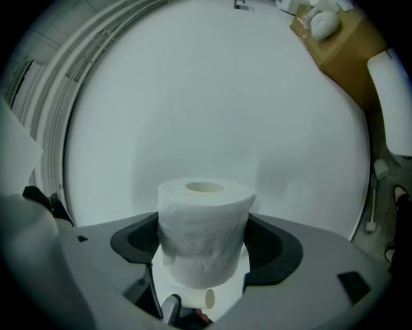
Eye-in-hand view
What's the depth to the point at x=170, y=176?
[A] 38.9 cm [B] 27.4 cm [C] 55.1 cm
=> B
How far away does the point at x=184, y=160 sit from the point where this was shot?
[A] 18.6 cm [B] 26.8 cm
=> B
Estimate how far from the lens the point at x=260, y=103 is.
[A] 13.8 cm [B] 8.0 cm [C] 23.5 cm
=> C
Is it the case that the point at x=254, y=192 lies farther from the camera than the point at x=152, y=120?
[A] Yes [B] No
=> B
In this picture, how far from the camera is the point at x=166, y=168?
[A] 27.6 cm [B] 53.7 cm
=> A
